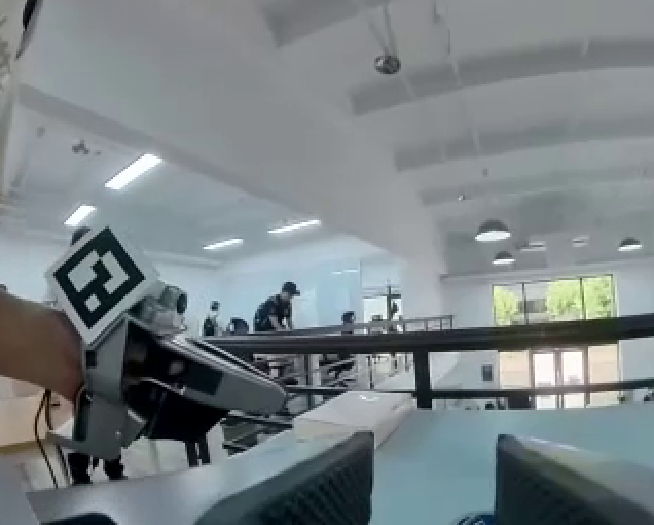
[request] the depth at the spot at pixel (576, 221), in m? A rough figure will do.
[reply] Close to 4.82 m.
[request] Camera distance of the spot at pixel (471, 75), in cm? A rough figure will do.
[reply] Roughly 302 cm.
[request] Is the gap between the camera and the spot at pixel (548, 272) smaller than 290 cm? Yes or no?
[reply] no
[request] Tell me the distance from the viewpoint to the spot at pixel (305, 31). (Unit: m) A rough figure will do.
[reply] 2.54 m from the camera.
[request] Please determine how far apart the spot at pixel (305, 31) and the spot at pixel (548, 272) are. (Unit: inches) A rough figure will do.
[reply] 224 in or so.
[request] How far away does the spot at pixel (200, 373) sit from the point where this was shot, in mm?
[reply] 233 mm or so.
